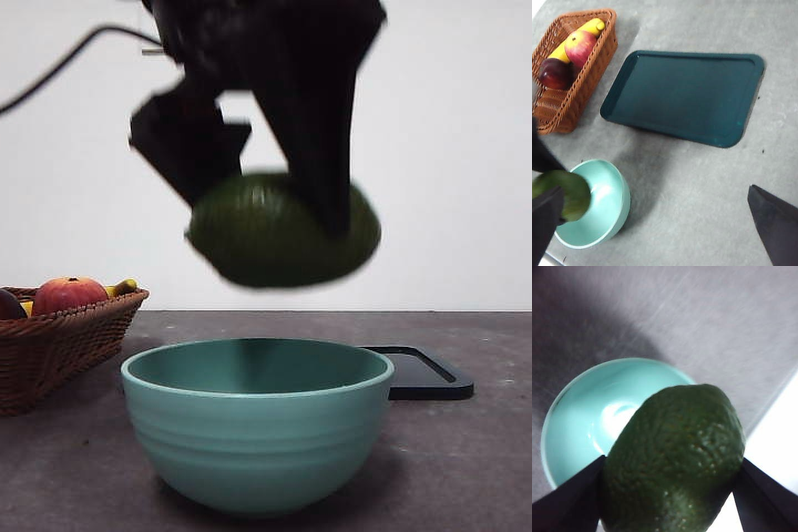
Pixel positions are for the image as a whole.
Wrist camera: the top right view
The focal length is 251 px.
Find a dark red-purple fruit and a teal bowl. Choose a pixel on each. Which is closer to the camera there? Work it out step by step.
Dark red-purple fruit: pixel (554, 73), depth ≈ 49.6 cm
Teal bowl: pixel (604, 206), depth ≈ 39.2 cm
Comparison: 39.2 < 49.6
Answer: teal bowl
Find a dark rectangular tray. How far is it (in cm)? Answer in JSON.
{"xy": [687, 94], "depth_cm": 42.1}
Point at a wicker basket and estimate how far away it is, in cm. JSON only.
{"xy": [590, 72], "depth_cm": 48.9}
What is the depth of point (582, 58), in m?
0.500
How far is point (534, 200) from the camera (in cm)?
10.5
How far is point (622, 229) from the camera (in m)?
0.366
